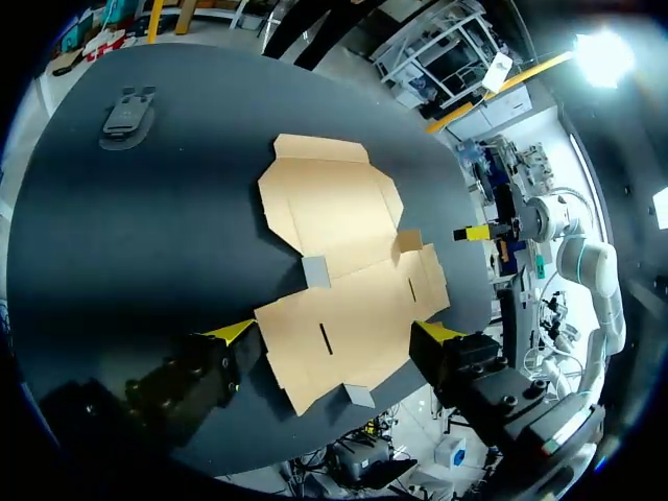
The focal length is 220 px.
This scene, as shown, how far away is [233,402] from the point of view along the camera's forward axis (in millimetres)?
174

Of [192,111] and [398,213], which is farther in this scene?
[398,213]

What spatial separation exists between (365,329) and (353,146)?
0.312 metres

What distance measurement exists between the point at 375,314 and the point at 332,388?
0.125 metres

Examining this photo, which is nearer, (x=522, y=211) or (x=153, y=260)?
(x=153, y=260)

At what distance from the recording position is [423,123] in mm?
2675

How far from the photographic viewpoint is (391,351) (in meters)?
0.311

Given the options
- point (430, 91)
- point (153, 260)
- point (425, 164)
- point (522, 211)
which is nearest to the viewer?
point (153, 260)

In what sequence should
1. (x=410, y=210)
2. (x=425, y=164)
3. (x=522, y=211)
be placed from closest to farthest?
(x=522, y=211)
(x=410, y=210)
(x=425, y=164)

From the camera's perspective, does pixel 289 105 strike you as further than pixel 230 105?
Yes

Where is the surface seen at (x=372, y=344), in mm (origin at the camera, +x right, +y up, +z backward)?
(53, -145, -294)

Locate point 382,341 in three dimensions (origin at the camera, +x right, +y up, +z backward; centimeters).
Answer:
(7.1, -14.6, -30.6)

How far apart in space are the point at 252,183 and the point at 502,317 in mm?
1447

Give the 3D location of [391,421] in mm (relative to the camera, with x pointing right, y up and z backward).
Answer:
(384, -1203, -1114)

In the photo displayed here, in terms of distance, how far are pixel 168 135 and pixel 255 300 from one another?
0.781ft

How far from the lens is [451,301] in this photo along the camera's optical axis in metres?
0.451

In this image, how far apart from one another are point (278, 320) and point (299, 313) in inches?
1.17

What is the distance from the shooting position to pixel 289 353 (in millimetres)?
222

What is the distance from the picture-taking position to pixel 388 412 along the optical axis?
115.6 cm

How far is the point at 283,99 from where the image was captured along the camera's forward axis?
31.4 cm

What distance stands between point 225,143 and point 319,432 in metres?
0.403

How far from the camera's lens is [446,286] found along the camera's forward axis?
1.467 feet

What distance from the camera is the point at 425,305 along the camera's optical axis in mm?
384
